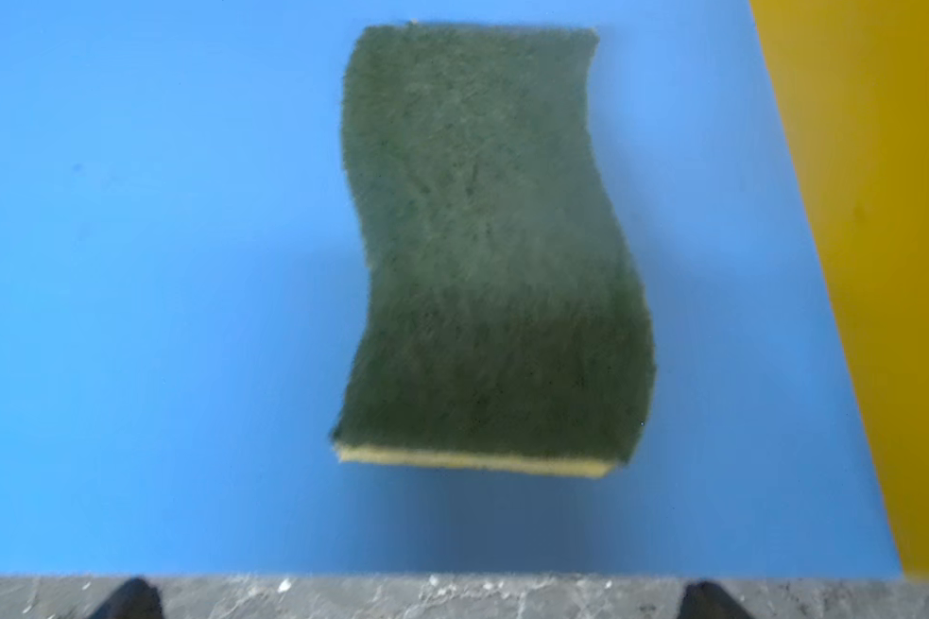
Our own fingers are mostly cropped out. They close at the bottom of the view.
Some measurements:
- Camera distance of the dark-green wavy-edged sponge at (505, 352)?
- 140 mm
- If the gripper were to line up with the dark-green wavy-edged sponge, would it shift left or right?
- right
